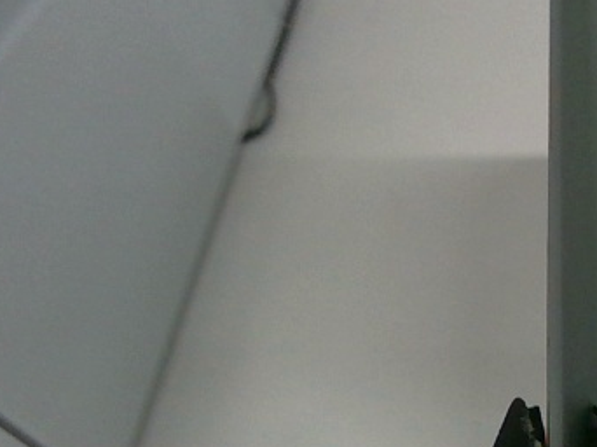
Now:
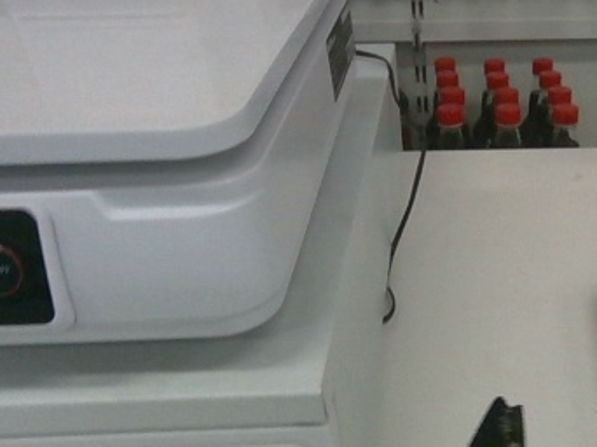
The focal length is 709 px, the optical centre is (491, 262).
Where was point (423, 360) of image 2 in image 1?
[295, 197]
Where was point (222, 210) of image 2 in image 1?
out of view
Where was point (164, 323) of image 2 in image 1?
out of view
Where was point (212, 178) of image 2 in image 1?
out of view
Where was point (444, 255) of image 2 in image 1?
[363, 34]
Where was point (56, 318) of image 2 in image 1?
out of view
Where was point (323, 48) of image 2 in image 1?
out of view
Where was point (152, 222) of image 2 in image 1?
out of view
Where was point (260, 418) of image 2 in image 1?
out of view
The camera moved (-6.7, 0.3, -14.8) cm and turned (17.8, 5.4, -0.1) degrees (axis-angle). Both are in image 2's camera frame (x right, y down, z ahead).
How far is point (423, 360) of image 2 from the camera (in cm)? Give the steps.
Match in image 1: (295, 197)
Lens distortion: small
Corrected for the turn = (295, 197) rotated by (-17.8, -5.4, 0.1) degrees = (215, 421)
Disparity in x = 215 − 423 = -208 px
Pixels from centre = 215 − 491 = -276 px
Depth = (focal length × move right − pixels from centre × move ahead) ÷ disparity = (709 × (-6.7) − (-276) × (-14.8)) ÷ (-208) = (-4750.3 − 4084.8) ÷ (-208) = -8835.1 ÷ (-208) = 42.5 cm
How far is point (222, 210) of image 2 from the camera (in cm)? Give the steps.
Match in image 1: out of view, so can't triangulate
Estimated depth ≈ 21.7 cm
